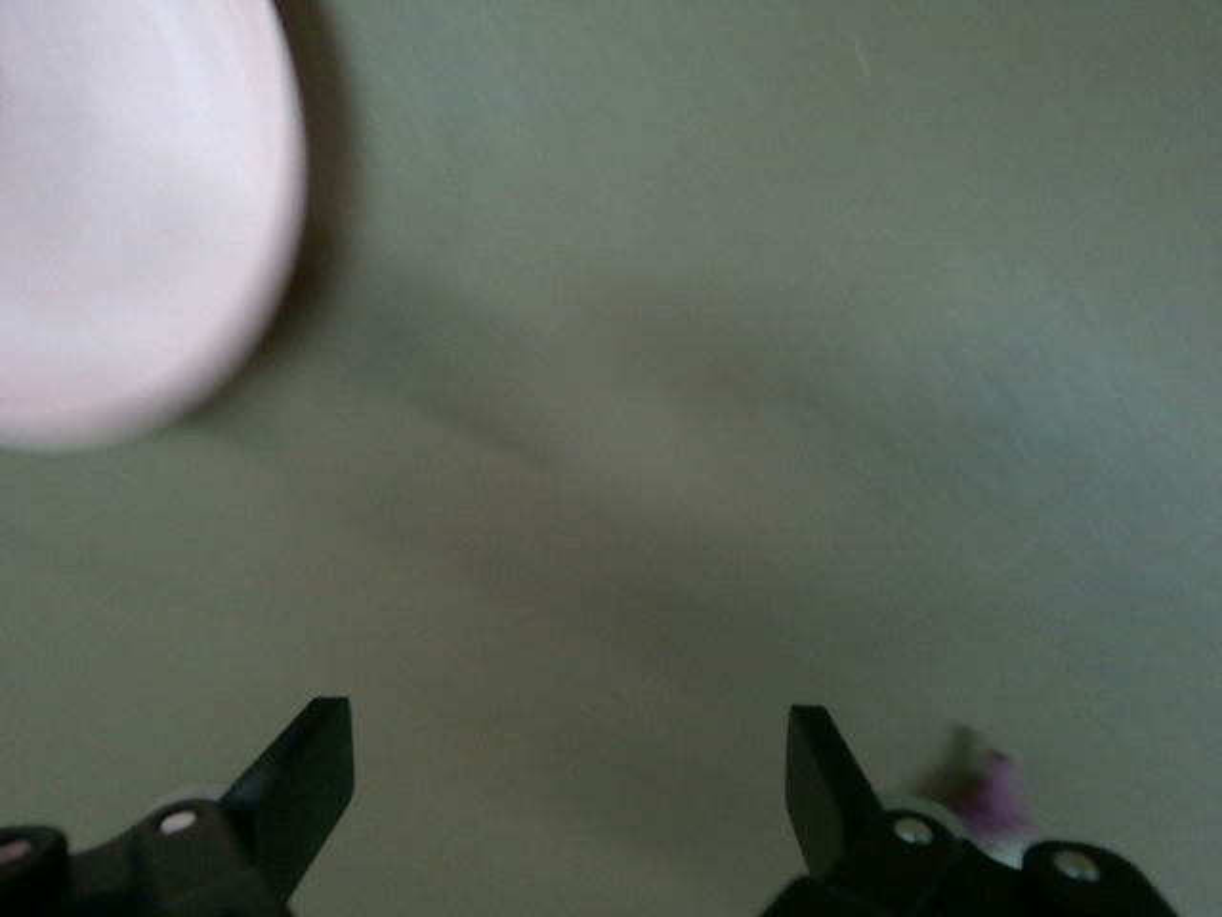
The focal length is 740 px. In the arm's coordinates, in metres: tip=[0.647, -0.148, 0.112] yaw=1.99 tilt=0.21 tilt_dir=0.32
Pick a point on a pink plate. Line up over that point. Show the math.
Pink plate: at (155, 148)
Where the gripper would land: (594, 543)
Gap right in the picture ≈ -0.132 m
Gap up in the picture ≈ 0.139 m
Picture right, in the arm's axes = (cos(yaw), sin(yaw)) = (cos(1.99), sin(1.99)) = (-0.407, 0.913)
Picture up, in the arm's axes = (-sin(yaw), cos(yaw)) = (-0.913, -0.407)
Move = gap right × picture right + gap up × picture up = -0.132 × (-0.407, 0.913) + 0.139 × (-0.913, -0.407) = (-0.073, -0.177) m
Target = tip + move = (0.647, -0.148) + (-0.073, -0.177) = (0.574, -0.325) m
Length of the move = √((-0.073)² + (-0.177)²) = 0.191 m
Lined up already (within 0.02 m)? 0.191 ≥ 0.02, so no
